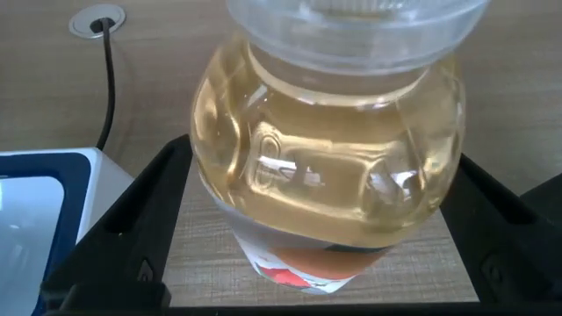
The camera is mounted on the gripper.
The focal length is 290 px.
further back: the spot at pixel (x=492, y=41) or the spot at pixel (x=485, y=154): spot at pixel (x=492, y=41)
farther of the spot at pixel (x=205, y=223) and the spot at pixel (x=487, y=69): spot at pixel (x=487, y=69)
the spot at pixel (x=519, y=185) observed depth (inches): 8.0
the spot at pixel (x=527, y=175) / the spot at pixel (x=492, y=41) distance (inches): 5.6
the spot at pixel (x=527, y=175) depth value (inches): 8.2
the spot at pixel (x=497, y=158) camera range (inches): 8.5
